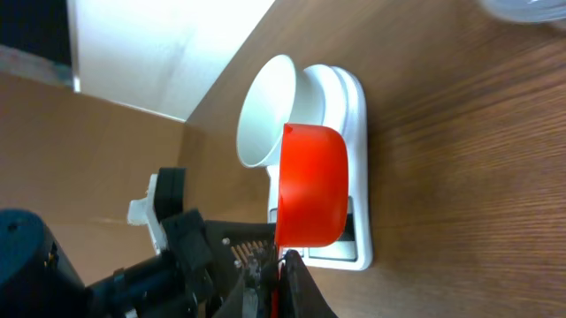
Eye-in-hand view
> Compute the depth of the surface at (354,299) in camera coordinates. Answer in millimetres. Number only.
251
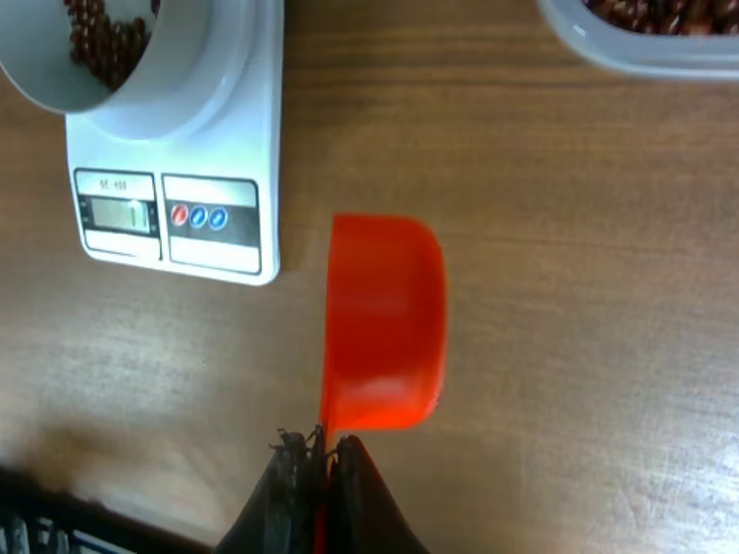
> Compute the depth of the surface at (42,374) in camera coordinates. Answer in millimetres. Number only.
395
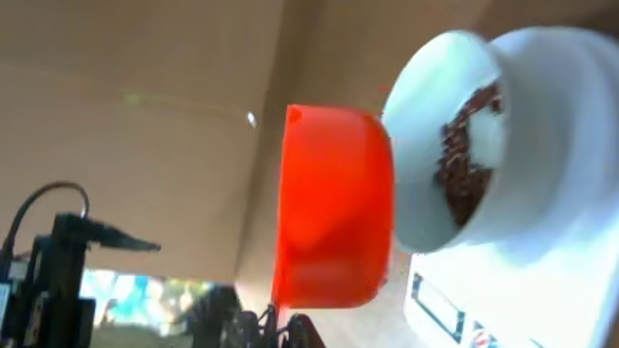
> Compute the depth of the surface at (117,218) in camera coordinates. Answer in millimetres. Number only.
1030
